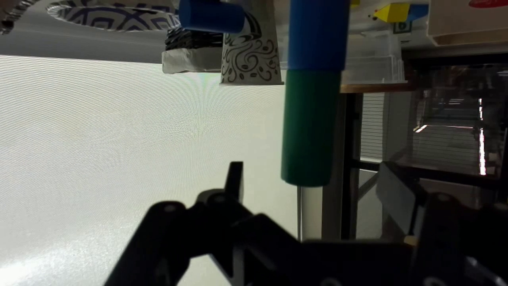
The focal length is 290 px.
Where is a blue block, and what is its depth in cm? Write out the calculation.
Location: (207, 15)
Edge pixels: (178, 13), (244, 18)
Apparent size = √((244 − 178)² + (18 − 13)²) = 66 px
Real size ≈ 6.8 cm
Depth = focal length × real size / apparent size = 290 × 6.8 / 66 = 29.9 cm
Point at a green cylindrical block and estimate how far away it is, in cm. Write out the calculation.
Location: (312, 86)
Edge pixels: (307, 186), (313, 71)
Apparent size = √((313 − 307)² + (186 − 71)²) = 115 px
Real size ≈ 5.9 cm
Depth = focal length × real size / apparent size = 290 × 5.9 / 115 = 14.9 cm
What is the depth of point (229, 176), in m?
0.141
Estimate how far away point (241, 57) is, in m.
0.354
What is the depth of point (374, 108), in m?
1.378
